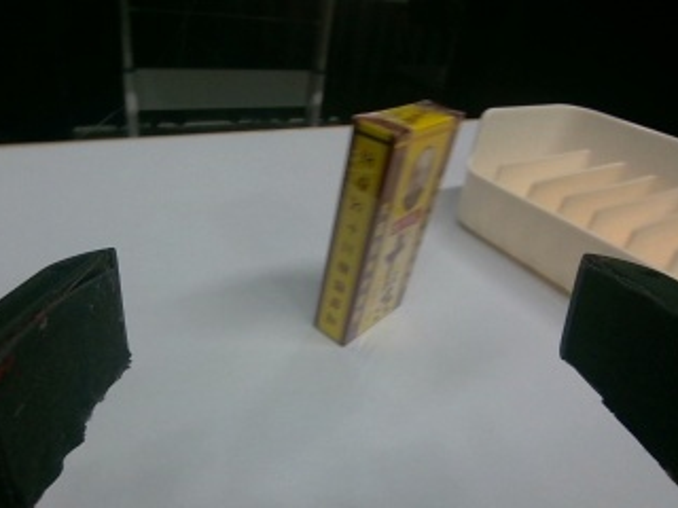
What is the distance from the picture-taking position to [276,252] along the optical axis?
0.32 metres

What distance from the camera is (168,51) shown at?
164.3 centimetres

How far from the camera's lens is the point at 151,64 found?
1623 mm

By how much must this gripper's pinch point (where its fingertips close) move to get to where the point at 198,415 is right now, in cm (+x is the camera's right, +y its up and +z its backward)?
(-6.3, -6.5, -8.7)

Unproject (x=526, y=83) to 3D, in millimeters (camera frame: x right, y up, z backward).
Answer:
(495, 454, -1264)

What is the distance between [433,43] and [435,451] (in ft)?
7.73

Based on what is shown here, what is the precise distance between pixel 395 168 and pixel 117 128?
1822mm

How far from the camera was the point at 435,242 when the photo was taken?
37.0 centimetres

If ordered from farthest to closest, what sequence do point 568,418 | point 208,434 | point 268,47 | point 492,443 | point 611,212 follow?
point 268,47 → point 611,212 → point 568,418 → point 492,443 → point 208,434

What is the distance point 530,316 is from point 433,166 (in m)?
0.14

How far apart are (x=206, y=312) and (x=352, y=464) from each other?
0.12 metres

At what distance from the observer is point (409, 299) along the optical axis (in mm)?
302

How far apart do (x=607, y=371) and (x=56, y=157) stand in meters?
0.44

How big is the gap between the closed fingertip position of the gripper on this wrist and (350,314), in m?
0.13

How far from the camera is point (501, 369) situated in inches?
10.31

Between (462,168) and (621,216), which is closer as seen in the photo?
(621,216)

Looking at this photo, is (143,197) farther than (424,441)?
Yes

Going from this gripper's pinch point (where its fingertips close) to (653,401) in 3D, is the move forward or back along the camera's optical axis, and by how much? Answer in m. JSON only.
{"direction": "back", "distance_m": 0.038}

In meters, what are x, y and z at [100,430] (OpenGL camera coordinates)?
(-0.101, -0.075, -0.185)

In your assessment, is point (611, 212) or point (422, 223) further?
point (611, 212)

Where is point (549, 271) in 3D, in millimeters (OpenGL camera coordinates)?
(146, -13, -333)

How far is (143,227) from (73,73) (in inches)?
63.78

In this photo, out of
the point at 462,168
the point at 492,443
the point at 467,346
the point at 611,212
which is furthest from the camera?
the point at 462,168

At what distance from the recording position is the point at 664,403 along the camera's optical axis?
0.244 ft

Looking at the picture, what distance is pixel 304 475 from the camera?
18.8 cm

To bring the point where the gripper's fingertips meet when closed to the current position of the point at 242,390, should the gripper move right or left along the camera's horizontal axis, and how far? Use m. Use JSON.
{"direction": "left", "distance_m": 0.046}

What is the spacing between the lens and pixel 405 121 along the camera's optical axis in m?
0.20
